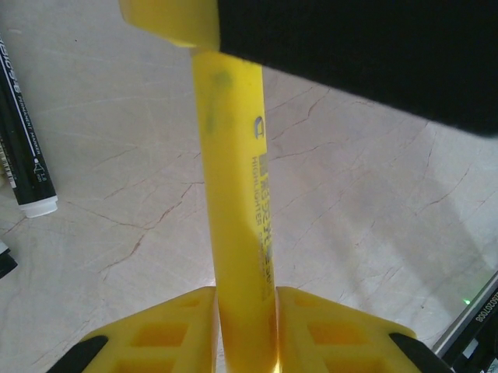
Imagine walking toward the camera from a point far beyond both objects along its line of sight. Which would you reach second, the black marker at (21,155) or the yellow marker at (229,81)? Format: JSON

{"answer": "the yellow marker"}

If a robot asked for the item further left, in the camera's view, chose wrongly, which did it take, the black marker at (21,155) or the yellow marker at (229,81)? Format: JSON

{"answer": "the yellow marker"}

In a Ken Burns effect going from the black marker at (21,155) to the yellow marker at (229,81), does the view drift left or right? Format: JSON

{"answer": "right"}

